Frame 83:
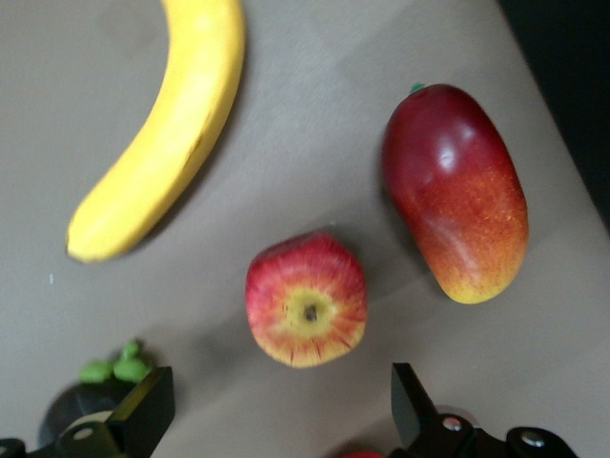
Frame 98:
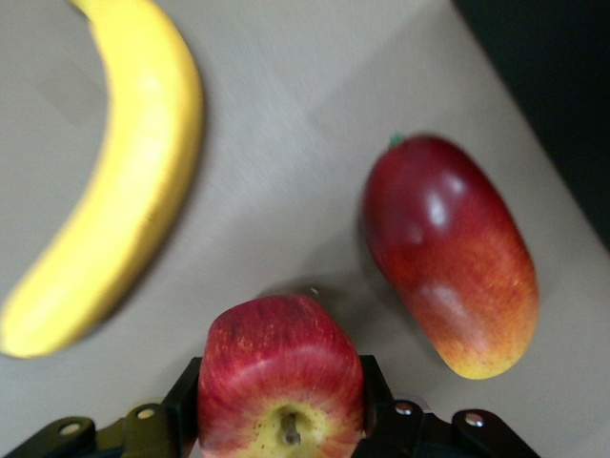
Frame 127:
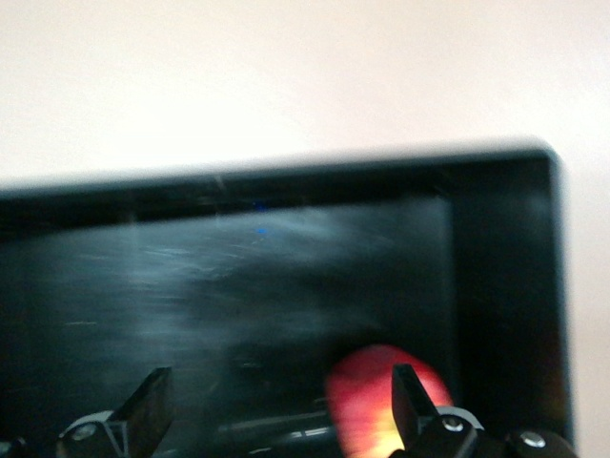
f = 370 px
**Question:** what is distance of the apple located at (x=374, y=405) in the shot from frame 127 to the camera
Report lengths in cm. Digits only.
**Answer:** 20.8

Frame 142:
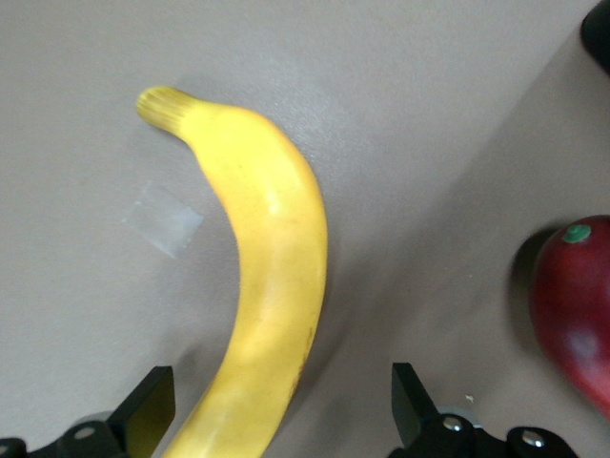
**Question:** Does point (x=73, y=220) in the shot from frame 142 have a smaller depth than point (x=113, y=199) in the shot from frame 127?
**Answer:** yep

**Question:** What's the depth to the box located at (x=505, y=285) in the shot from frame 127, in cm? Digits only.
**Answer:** 20.7

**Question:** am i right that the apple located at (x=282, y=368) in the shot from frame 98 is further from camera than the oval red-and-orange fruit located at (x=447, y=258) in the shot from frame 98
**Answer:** nope

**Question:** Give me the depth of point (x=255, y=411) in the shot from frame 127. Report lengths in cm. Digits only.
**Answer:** 25.8

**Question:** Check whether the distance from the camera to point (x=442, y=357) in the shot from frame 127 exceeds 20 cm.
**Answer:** yep

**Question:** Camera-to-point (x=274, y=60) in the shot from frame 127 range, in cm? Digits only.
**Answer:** 24.6

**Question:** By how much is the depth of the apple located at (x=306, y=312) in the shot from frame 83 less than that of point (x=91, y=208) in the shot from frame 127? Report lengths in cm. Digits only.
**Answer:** 4.0

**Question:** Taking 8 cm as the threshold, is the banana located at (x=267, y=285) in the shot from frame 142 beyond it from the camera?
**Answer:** yep

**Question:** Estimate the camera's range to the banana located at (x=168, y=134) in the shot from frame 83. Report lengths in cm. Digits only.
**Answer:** 18.5

